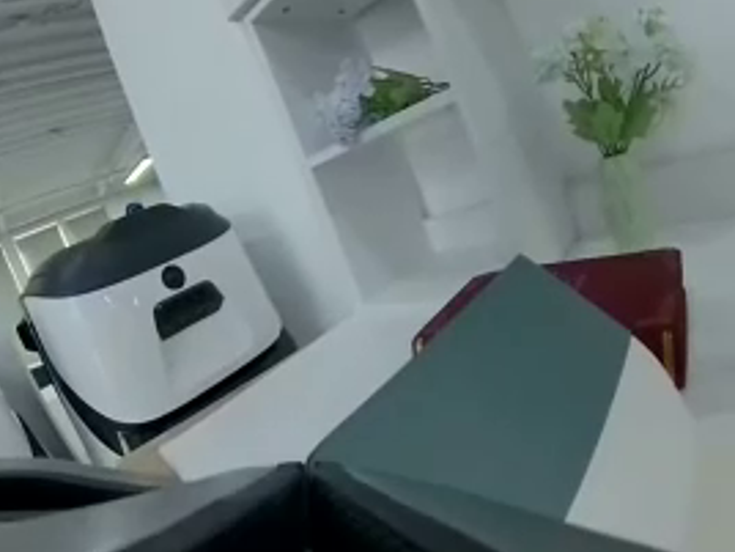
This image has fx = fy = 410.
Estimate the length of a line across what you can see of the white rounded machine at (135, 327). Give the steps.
Physical span ≈ 52.6 cm
Edge pixels: (53, 375), (248, 263)
Span in pixels = sqrt((248 - 53)^2 + (375 - 263)^2) = 225 px
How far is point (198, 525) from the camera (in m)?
0.070
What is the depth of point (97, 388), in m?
0.787
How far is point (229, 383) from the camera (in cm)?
91.9
